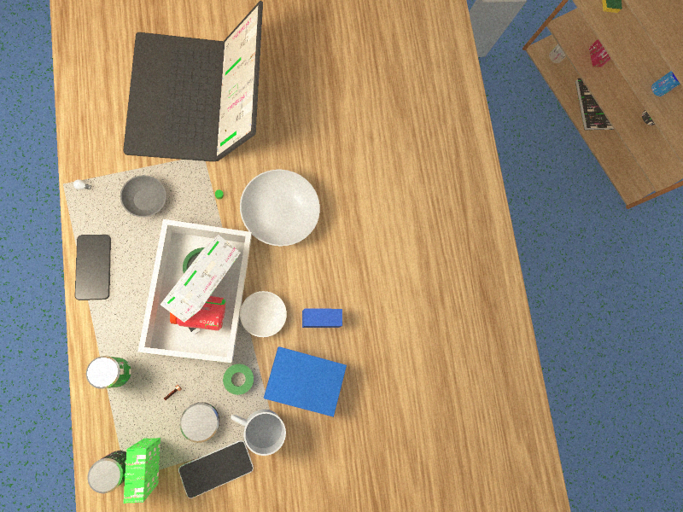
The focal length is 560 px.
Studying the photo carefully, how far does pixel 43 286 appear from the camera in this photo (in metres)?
2.02

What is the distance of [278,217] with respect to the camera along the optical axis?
1.38 metres

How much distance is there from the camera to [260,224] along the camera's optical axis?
1.37 metres

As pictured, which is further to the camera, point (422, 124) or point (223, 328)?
point (422, 124)

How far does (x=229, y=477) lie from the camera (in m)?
1.24

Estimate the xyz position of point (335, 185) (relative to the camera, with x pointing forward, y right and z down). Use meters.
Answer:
(1.428, -0.014, -0.181)

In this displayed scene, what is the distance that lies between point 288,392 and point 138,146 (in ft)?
2.28

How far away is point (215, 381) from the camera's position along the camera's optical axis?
1283 mm

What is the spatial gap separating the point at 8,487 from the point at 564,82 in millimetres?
2745

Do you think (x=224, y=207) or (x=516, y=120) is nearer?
(x=224, y=207)

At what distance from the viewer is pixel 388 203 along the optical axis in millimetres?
1442

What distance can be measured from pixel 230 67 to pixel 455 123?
0.61m

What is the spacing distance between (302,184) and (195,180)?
26.5 cm

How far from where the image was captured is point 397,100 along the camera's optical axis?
1.51 meters

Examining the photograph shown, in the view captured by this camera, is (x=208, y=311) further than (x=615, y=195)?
No

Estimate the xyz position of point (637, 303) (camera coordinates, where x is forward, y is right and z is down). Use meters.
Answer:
(2.392, 1.272, 0.204)

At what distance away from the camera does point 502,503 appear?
133.3 cm
